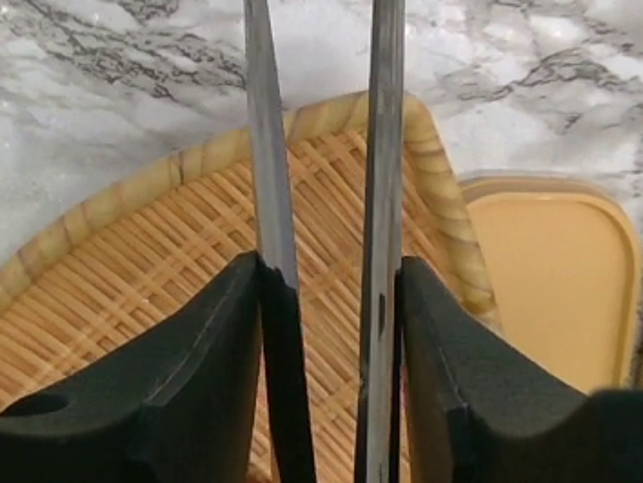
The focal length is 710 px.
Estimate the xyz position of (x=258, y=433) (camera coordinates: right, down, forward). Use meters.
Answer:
(-0.021, 0.066, 0.256)

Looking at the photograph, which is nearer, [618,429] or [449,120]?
[618,429]

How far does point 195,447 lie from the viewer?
88mm

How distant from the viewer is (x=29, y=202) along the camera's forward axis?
0.748ft

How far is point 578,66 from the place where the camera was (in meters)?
0.261

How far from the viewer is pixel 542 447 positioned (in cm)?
4.3

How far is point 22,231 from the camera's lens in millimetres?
230

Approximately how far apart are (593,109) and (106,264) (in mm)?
185

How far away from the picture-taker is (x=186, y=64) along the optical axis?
0.750 feet

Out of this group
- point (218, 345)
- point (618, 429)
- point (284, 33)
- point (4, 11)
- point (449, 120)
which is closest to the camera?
point (618, 429)

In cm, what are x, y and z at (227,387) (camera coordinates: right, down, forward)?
(-1.3, 2.1, 10.6)

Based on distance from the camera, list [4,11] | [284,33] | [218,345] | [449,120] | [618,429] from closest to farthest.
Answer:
1. [618,429]
2. [218,345]
3. [4,11]
4. [284,33]
5. [449,120]

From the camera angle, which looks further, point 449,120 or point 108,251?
point 449,120

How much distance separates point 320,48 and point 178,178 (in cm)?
6.9

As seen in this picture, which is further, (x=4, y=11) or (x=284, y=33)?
(x=284, y=33)

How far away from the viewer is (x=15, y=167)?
225 mm

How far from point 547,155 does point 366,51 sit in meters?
0.082

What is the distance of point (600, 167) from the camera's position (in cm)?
27.3

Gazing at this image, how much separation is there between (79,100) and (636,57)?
0.674 ft

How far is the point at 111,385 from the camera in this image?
84 mm

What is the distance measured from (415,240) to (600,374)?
0.372ft

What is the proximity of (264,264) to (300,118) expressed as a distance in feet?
0.242

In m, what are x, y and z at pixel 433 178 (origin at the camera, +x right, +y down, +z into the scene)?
(0.034, -0.019, 0.214)
